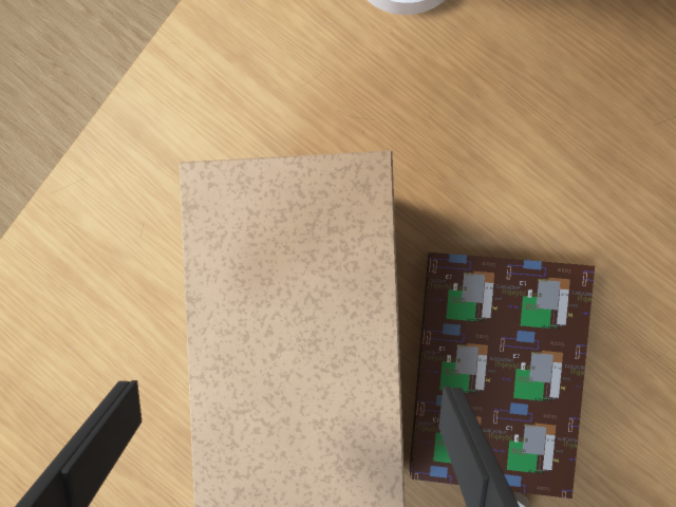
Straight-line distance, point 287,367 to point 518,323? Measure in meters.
0.203 m

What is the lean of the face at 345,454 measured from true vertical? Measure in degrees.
90°

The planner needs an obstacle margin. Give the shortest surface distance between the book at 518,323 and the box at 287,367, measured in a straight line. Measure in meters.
0.012 m

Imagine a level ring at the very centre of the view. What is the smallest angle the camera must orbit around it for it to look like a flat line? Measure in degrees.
85°

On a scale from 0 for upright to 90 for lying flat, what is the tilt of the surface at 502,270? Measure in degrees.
90°

